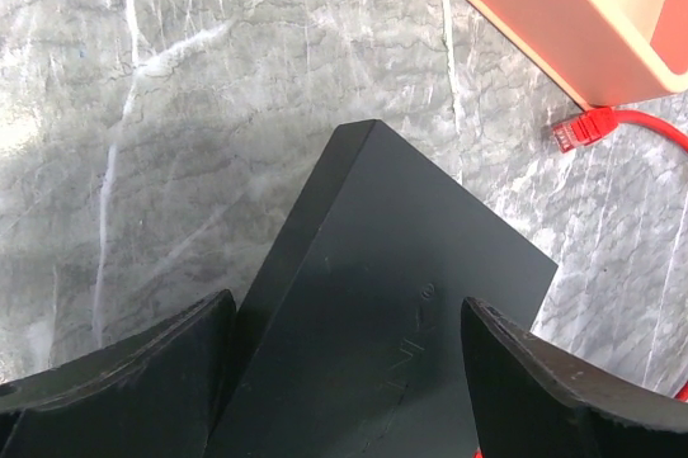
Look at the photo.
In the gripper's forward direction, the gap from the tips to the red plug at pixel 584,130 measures 3.6 inches.
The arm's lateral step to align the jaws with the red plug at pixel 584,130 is 3.8 inches right.
